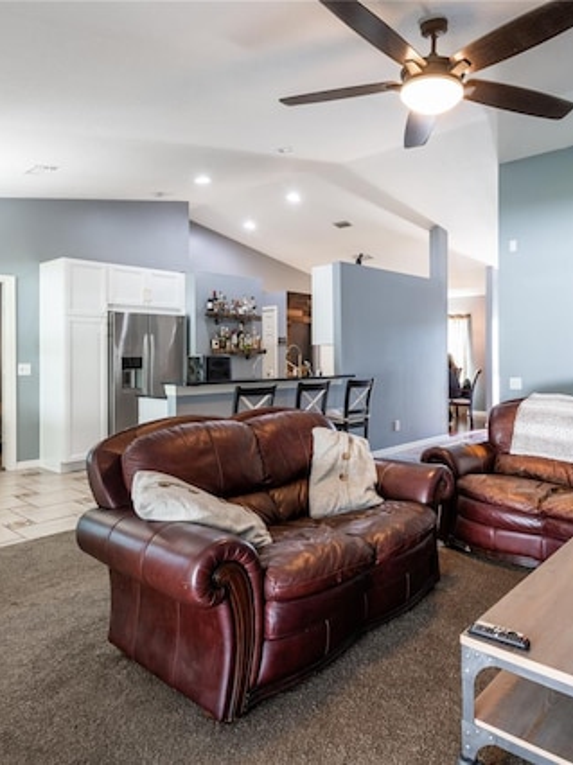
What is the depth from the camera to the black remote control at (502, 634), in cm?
151.5
